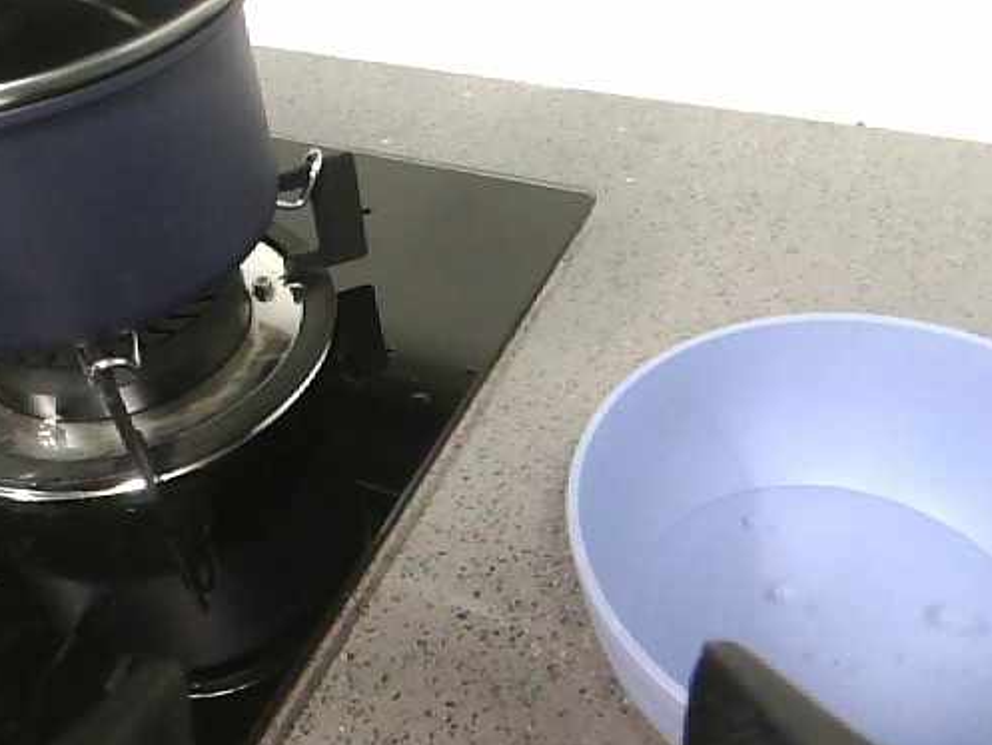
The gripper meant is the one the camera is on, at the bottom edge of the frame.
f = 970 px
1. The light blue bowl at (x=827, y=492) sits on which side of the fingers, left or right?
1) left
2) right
2)
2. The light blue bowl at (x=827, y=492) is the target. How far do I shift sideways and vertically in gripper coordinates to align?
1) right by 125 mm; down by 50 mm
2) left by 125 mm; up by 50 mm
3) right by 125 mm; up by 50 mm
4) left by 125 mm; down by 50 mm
1)
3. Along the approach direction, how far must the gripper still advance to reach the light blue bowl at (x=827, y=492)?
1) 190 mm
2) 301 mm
1)
